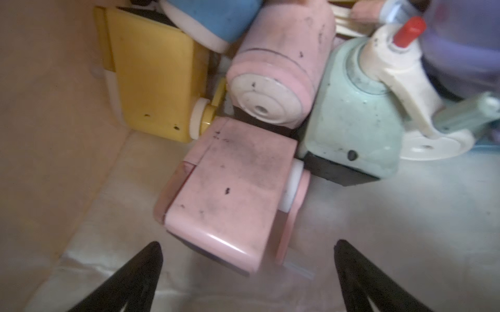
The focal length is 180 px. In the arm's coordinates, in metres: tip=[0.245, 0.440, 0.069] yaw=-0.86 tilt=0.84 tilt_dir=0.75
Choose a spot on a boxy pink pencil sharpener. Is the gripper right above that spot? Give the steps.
Boxy pink pencil sharpener: at (232, 194)
Spot straight below the gripper: (248, 253)
Error right in the picture: about -0.008 m
Error up in the picture: about 0.028 m
Picture right, in the arm's axes = (cos(yaw), sin(yaw)) = (cos(-0.86), sin(-0.86)) = (0.652, -0.758)
Picture up, in the arm's axes = (-sin(yaw), cos(yaw)) = (0.758, 0.652)
Move = error right * picture right + error up * picture up = -0.008 * (0.652, -0.758) + 0.028 * (0.758, 0.652) = (0.016, 0.024) m
New position = tip + move = (0.245, 0.440) + (0.016, 0.024) = (0.261, 0.464) m
Distance to move = sqrt(0.016^2 + 0.024^2) = 0.029 m
Lined up (within 0.02 m)? 0.029 >= 0.02, so no
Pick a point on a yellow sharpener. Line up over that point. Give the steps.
Yellow sharpener: at (154, 80)
Spot straight below the gripper: (248, 253)
Error right in the picture: about -0.067 m
Error up in the picture: about 0.103 m
Picture right, in the arm's axes = (cos(yaw), sin(yaw)) = (cos(-0.86), sin(-0.86)) = (0.652, -0.758)
Picture up, in the arm's axes = (-sin(yaw), cos(yaw)) = (0.758, 0.652)
Move = error right * picture right + error up * picture up = -0.067 * (0.652, -0.758) + 0.103 * (0.758, 0.652) = (0.034, 0.118) m
New position = tip + move = (0.245, 0.440) + (0.034, 0.118) = (0.279, 0.558) m
Distance to move = sqrt(0.034^2 + 0.118^2) = 0.123 m
Already lined up (within 0.02 m)? 0.123 >= 0.02, so no
